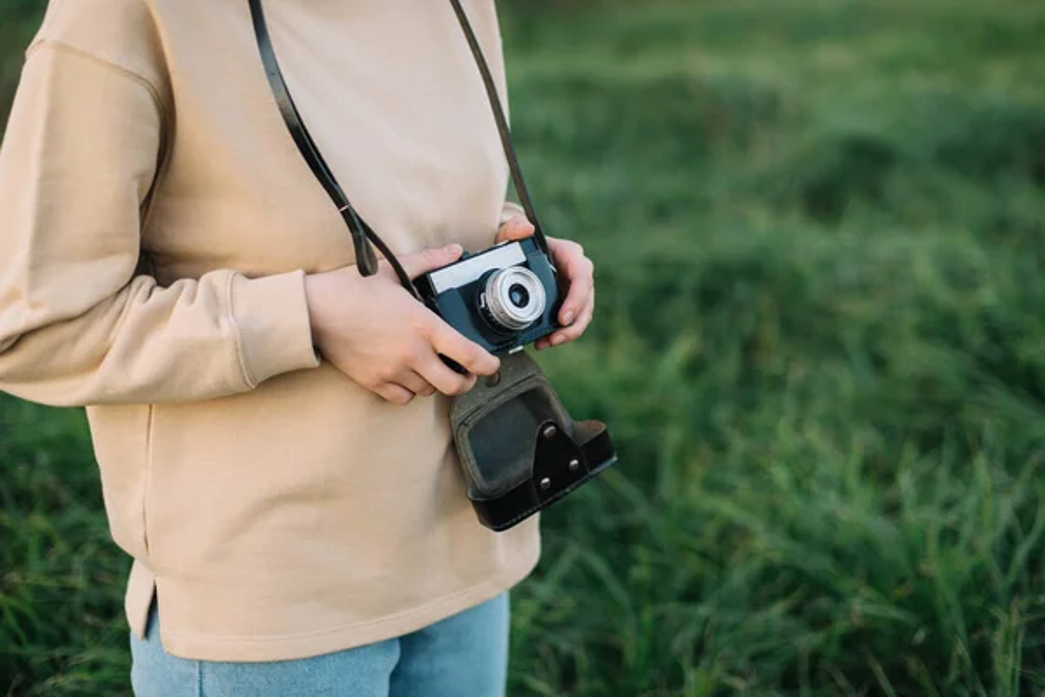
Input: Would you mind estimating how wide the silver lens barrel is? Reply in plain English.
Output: The true width of the silver lens barrel is 4.8cm.
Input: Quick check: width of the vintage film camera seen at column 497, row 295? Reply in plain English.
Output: The width across the vintage film camera seen at column 497, row 295 works out to 10.8cm.
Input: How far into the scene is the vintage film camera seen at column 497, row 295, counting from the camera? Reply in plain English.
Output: Relative to the camera, the vintage film camera seen at column 497, row 295 sits at a depth of 118.4cm.
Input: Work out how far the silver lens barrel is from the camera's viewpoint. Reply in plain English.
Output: The depth of the silver lens barrel is 120.8cm.
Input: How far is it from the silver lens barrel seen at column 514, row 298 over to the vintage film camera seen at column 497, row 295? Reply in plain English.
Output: The 3D distance between the silver lens barrel seen at column 514, row 298 and the vintage film camera seen at column 497, row 295 comes to 2.7cm.
